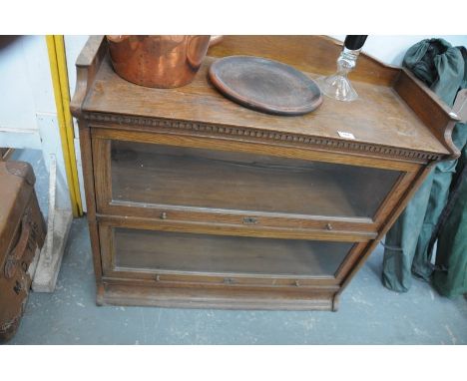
At its longest, the turned wooden platter measures roughly twenty-nine centimetres.
From the image, the width of the two-tier stacking bookcase is estimated at ninety-nine centimetres.
The breadth of the glass candlestick is about eleven centimetres.
